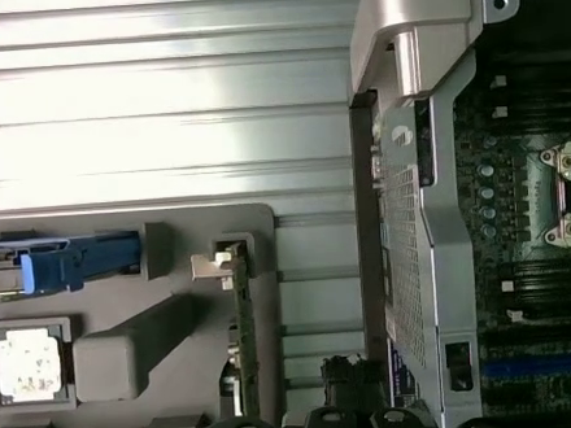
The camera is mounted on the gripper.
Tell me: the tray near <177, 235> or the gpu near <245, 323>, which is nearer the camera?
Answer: the gpu
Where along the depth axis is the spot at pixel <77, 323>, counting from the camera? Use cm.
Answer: 37.6 centimeters
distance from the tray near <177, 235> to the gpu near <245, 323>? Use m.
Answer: 0.101 meters
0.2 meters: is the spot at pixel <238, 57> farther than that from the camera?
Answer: yep
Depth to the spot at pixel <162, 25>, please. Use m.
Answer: 0.377 meters
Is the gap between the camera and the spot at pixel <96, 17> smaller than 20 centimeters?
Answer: nope
